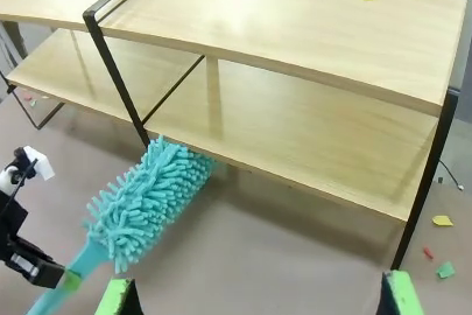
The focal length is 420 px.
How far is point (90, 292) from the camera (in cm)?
63.5
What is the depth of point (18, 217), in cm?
40.9
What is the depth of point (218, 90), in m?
0.630
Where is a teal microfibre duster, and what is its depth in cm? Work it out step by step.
Position in the image: (132, 212)
Endpoints: (92, 217), (136, 262)
Span in pixels = √((136 − 92)² + (262 − 217)²) = 63 px
Real span ≈ 8.4 cm
Distance from the camera = focal length × real span / span in pixels = 420 × 8.4 / 63 = 56.0 cm
